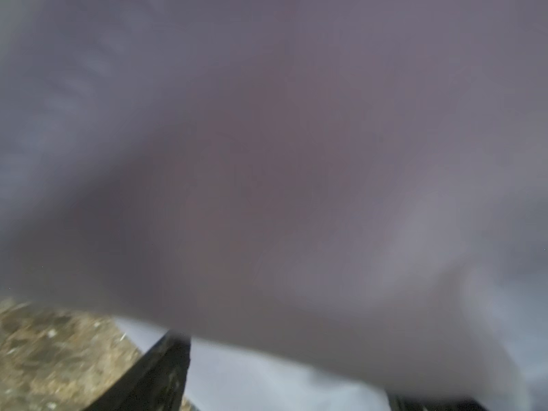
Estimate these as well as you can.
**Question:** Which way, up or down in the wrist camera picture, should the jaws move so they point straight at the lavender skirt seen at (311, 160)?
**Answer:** Shift up.

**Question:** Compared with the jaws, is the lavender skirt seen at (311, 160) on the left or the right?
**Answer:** Right.

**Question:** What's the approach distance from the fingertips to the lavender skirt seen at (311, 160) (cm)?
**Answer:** 3.2 cm from the fingertips.

